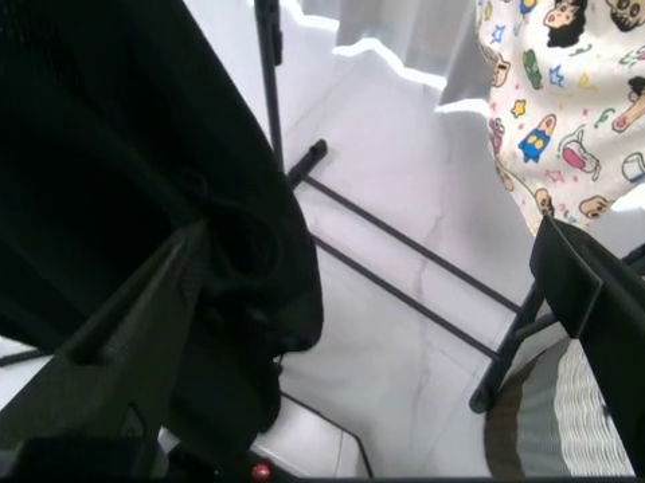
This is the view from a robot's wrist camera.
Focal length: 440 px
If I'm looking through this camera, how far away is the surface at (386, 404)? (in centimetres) about 100.8 centimeters
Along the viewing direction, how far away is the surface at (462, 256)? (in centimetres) about 116.0 centimeters
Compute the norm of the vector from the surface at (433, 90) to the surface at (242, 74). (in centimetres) about 61.6 centimeters
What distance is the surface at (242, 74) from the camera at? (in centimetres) about 139.6 centimeters
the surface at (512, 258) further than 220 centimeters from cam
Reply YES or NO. NO
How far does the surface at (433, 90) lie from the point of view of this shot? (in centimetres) about 138.8 centimeters
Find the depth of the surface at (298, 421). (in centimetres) about 75.0 centimeters
